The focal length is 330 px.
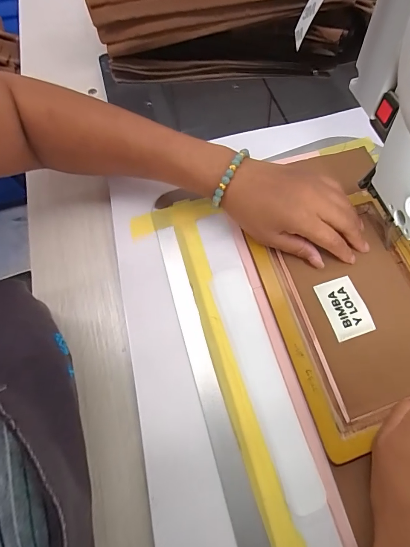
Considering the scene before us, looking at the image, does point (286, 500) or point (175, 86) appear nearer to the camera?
point (286, 500)

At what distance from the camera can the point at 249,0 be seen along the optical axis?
16.61 inches

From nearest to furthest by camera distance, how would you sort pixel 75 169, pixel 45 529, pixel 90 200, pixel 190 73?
pixel 45 529 → pixel 75 169 → pixel 90 200 → pixel 190 73

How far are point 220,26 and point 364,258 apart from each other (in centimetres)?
38.9

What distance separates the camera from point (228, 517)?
0.267 m

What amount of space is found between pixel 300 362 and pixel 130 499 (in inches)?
6.86

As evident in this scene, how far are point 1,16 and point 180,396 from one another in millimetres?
837

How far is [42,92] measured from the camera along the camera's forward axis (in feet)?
1.052

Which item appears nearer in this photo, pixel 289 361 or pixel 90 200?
pixel 289 361

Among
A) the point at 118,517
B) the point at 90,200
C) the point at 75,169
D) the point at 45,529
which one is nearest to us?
the point at 45,529

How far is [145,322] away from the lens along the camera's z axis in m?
0.335

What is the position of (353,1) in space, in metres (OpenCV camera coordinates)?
(0.215, -0.394, 0.414)

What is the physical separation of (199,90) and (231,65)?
9.0cm

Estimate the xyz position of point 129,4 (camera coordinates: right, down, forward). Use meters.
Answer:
(-0.094, -0.353, 0.419)

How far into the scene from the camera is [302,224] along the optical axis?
10.85 inches

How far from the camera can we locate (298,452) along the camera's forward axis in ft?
0.874

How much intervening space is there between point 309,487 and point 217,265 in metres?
0.200

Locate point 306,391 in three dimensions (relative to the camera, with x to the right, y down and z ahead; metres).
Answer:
(0.090, 0.099, 0.279)

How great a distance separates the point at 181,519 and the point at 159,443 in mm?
55

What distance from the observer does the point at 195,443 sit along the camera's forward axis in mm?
290

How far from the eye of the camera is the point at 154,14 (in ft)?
1.392

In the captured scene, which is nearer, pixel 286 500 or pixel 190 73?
pixel 286 500

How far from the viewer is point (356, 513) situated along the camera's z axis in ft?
0.816
